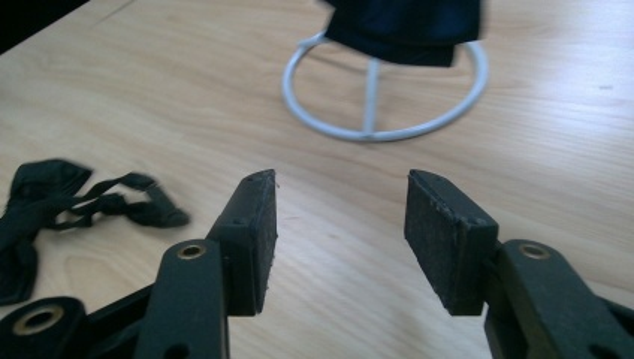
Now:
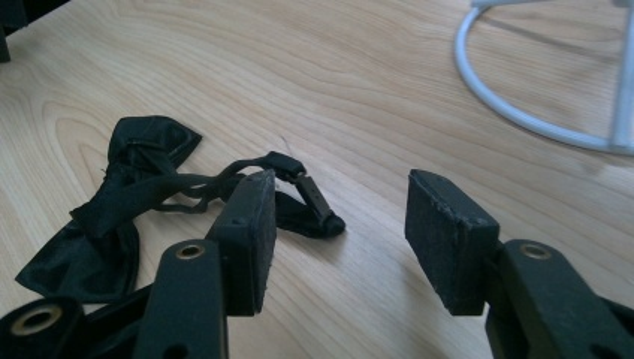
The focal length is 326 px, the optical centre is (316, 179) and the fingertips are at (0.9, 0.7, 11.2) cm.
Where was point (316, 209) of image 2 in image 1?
[161, 208]
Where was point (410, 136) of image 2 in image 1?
[245, 148]
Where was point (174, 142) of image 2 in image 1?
[66, 178]
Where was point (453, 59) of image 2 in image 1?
[280, 87]
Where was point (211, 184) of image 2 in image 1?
[93, 202]
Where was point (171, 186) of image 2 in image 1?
[56, 208]
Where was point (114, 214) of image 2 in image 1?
[9, 235]
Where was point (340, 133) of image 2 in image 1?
[197, 153]
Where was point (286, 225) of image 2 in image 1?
[145, 223]
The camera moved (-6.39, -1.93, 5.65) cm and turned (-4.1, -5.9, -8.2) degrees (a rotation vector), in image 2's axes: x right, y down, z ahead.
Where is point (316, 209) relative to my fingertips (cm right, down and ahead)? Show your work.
In image 1: (161, 208)
Lens distortion: small
Without the rotation = (161, 208) rotated by (4.1, 5.9, 8.2) degrees = (200, 165)
Shift in x = 200 - 316 = -116 px
Pixels from centre = 200 - 316 = -116 px
Depth = (focal length · move right - pixels from centre · move ahead) / shift = (326 · (-6.39) - (-116) · 5.65) / (-116) = (-2083.14 - (-655.4)) / (-116) = -1427.74 / (-116) = 12.3 cm
Right of the camera = (x - centre x) · depth / focal length = (316 - 316) · 12.3 / 326 = 0.0 cm
Down from the camera = (y - centre y) · depth / focal length = (209 - 179) · 12.3 / 326 = 1.1 cm
Offset = (right, down, depth) - fingertips = (0.0, 1.1, 12.3) - (0.9, 0.7, 11.2) = (-0.9, 0.4, 1.1) cm
Between the fingers? maybe
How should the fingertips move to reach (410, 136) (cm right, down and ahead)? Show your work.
In image 1: (245, 148)
Lens distortion: small
Without the rotation = (245, 148) rotated by (4.1, 5.9, 8.2) degrees = (286, 118)
Shift in x = 286 - 410 = -124 px
Pixels from centre = 286 - 316 = -30 px
Depth = (focal length · move right - pixels from centre · move ahead) / shift = (326 · (-6.39) - (-30) · 5.65) / (-124) = (-2083.14 - (-169.5)) / (-124) = -1913.64 / (-124) = 15.4 cm
Right of the camera = (x - centre x) · depth / focal length = (410 - 316) · 15.4 / 326 = 4.4 cm
Down from the camera = (y - centre y) · depth / focal length = (136 - 179) · 15.4 / 326 = -2.0 cm
Offset = (right, down, depth) - fingertips = (4.4, -2.0, 15.4) - (0.9, 0.7, 11.2) = (3.5, -2.7, 4.2) cm
Between the fingers? no
